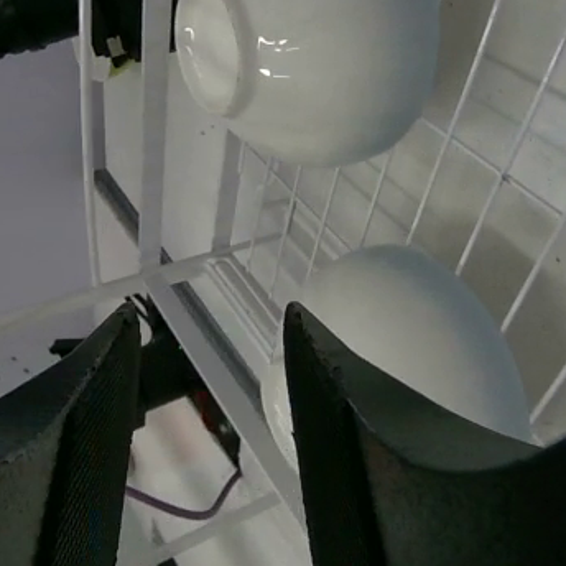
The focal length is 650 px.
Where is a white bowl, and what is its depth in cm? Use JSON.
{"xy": [308, 25], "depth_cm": 23.3}
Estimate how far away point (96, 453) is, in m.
0.09
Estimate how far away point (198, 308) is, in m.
0.62
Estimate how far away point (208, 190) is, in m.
0.55
